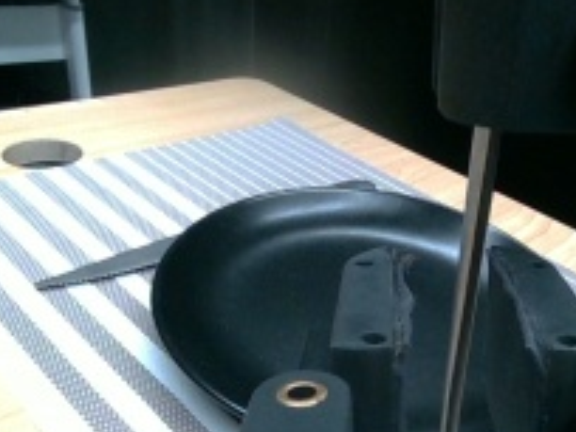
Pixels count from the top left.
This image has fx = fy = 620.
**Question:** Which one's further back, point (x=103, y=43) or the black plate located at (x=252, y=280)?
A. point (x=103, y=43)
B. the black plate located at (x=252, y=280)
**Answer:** A. point (x=103, y=43)

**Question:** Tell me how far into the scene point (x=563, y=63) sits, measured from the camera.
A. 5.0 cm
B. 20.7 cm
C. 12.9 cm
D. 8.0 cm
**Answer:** D. 8.0 cm

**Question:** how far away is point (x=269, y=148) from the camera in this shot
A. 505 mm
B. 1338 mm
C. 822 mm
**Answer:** A. 505 mm

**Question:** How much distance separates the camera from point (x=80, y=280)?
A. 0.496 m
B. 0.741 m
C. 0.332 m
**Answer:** C. 0.332 m

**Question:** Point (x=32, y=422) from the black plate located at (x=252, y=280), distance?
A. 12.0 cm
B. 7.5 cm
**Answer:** A. 12.0 cm

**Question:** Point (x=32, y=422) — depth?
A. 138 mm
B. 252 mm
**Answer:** B. 252 mm

